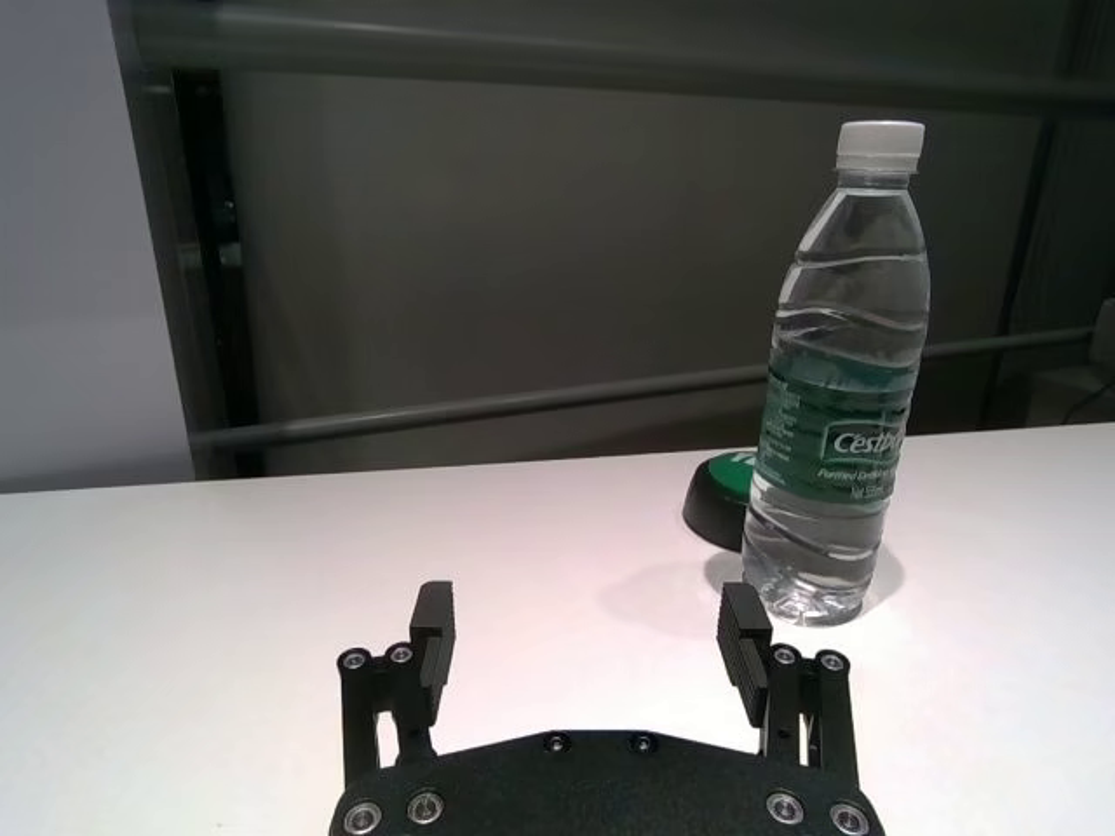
The bottle — how wide is it in reality? -> 5.7 cm.
What would the bottle measure tip to tip? -> 21.5 cm.
depth of the bottle -> 26.7 cm.
